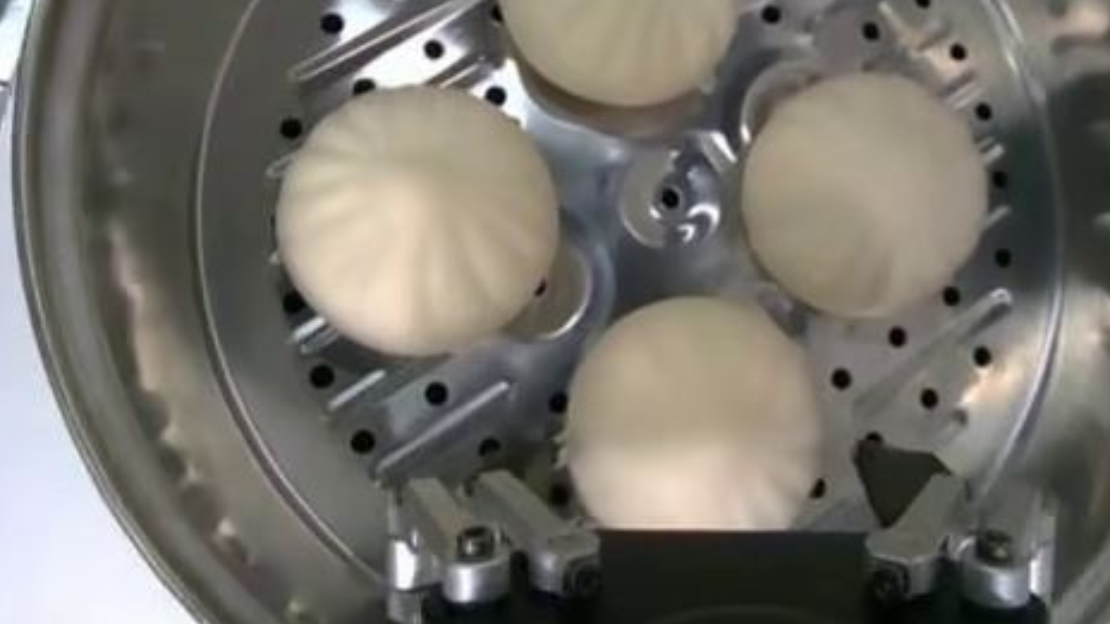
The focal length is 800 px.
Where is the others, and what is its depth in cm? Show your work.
Position in the image: (417, 223)
Edges: (309, 134), (528, 304)
Size in the image = √((528 - 309)² + (304 - 134)²) = 277 px
Actual size ≈ 7.3 cm
Distance from the camera = focal length · actual size / size in the image = 800 · 7.3 / 277 = 21.1 cm
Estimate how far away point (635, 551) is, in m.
0.163
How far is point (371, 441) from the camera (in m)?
0.236
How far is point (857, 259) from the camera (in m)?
0.240
